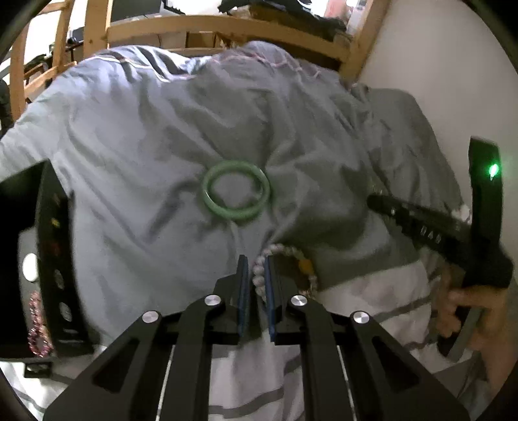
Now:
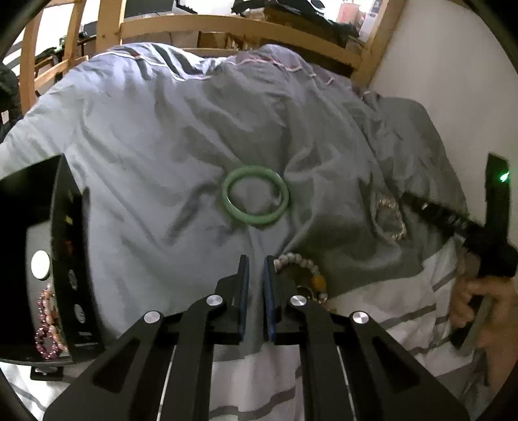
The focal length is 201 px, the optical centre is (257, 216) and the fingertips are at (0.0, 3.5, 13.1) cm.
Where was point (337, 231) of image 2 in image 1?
[323, 222]
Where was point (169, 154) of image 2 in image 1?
[151, 154]
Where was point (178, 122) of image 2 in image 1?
[161, 123]
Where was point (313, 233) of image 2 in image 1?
[298, 225]
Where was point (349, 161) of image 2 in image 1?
[334, 152]
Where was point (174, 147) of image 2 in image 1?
[157, 147]
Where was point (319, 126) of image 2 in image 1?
[303, 119]
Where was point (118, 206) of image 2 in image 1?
[101, 207]
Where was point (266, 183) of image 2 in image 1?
[247, 177]
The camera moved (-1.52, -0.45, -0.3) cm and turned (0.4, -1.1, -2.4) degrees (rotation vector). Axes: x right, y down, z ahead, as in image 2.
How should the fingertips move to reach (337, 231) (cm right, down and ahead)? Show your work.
In image 1: (323, 222)
Lens distortion: too large to triangulate
Estimated depth ≈ 17.0 cm
Right of the camera ≈ 7.2 cm
Down from the camera ≈ 1.4 cm
Offset = (right, down, depth) - fingertips = (7.2, 1.4, 17.0) - (0.0, 3.5, 13.1) = (7.2, -2.1, 3.9) cm
Between the fingers? no
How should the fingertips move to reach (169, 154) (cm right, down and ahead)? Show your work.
In image 1: (151, 154)
Lens distortion: too large to triangulate
Estimated depth ≈ 21.7 cm
Right of the camera ≈ -10.6 cm
Down from the camera ≈ -7.4 cm
Offset = (right, down, depth) - fingertips = (-10.6, -7.4, 21.7) - (0.0, 3.5, 13.1) = (-10.6, -10.9, 8.6) cm
Between the fingers? no
